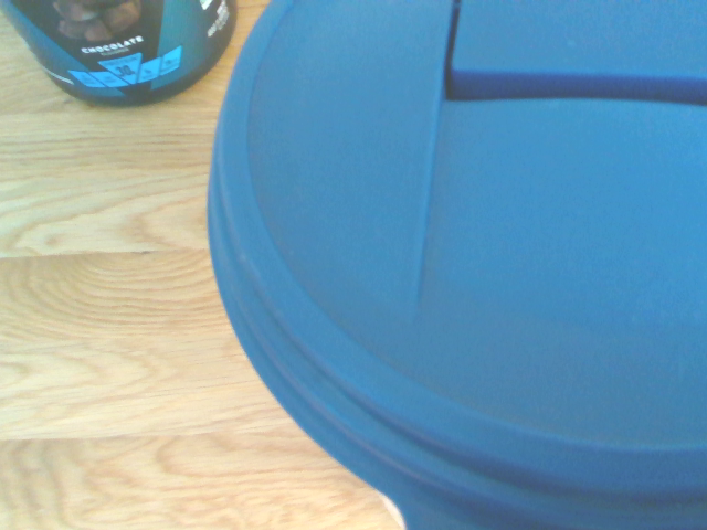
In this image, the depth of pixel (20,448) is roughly 13 inches.
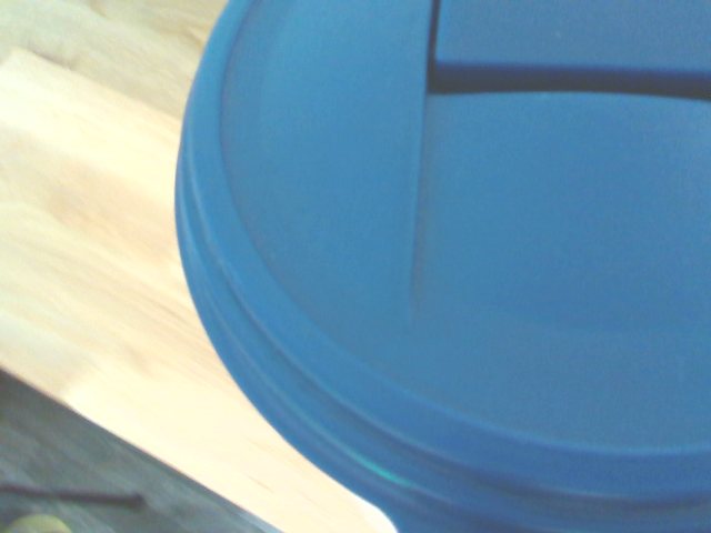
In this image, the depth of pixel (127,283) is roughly 17 inches.
